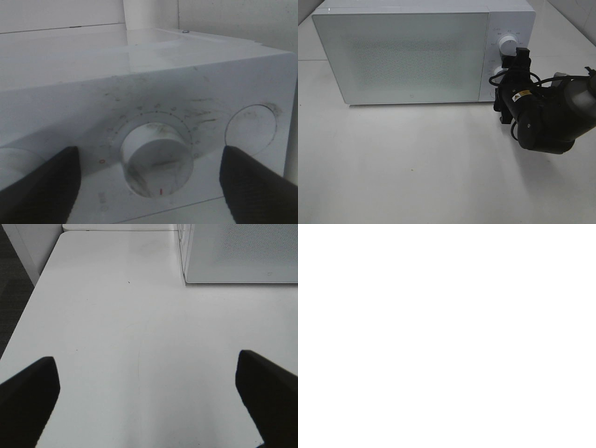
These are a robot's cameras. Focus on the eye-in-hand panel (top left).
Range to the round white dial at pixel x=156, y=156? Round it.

12 cm

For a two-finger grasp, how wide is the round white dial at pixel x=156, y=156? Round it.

4 cm

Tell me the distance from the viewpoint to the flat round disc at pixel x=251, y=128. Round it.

14 cm

